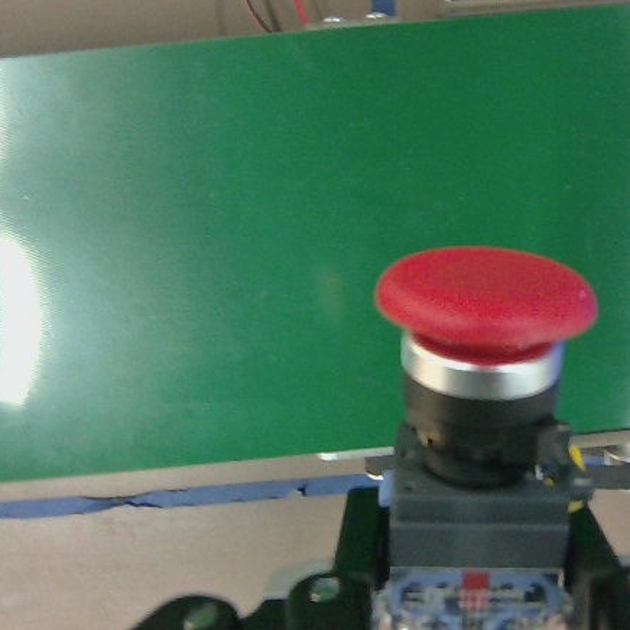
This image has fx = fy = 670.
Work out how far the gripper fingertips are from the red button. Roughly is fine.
Straight-line range from the fingertips to the red button: 67 millimeters.
